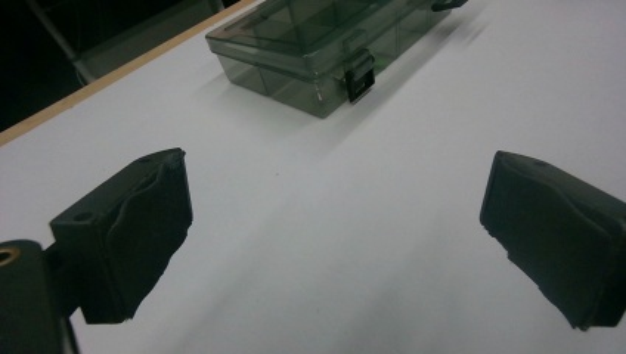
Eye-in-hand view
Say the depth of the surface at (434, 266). Approximately 144 millimetres
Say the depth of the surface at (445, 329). Approximately 126 millimetres
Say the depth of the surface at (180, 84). Approximately 330 millimetres
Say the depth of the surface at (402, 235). Approximately 159 millimetres
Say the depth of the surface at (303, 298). Approximately 147 millimetres
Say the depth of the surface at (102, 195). Approximately 70 millimetres
